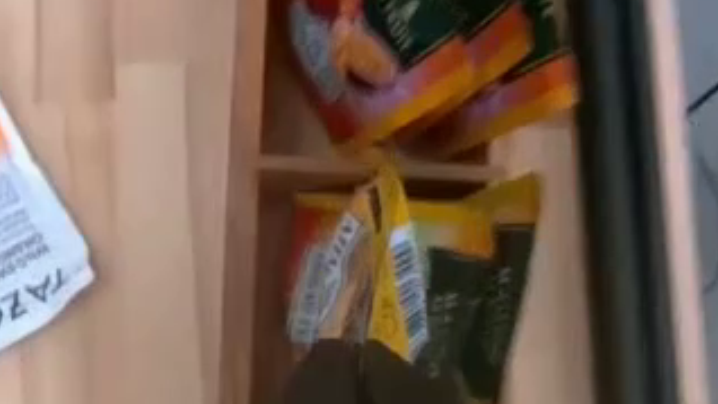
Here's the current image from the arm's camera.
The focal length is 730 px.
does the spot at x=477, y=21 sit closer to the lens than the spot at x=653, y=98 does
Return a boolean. True
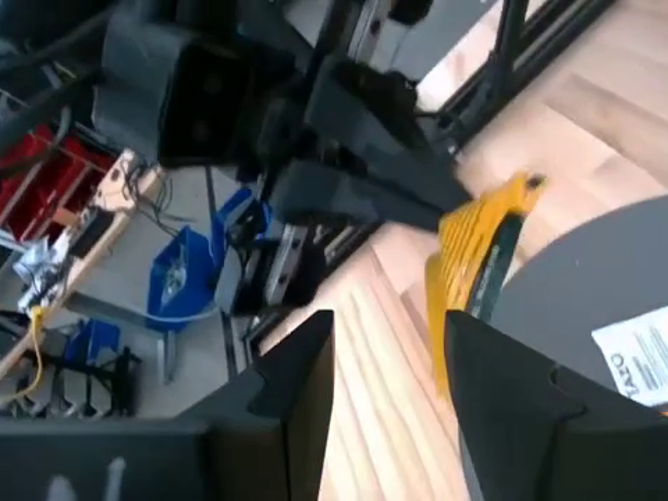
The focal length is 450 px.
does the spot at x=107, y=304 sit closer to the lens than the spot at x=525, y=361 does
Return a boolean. False
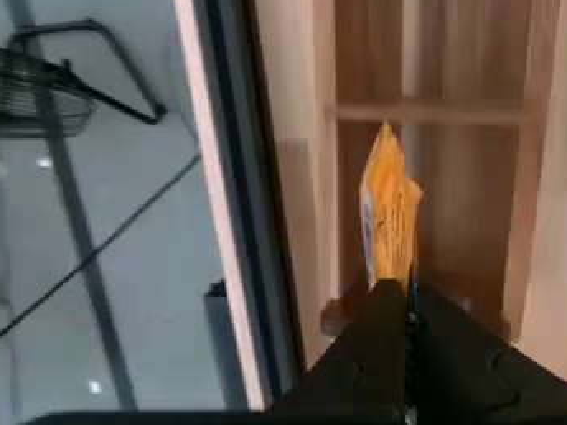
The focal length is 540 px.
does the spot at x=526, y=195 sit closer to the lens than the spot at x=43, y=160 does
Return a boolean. True
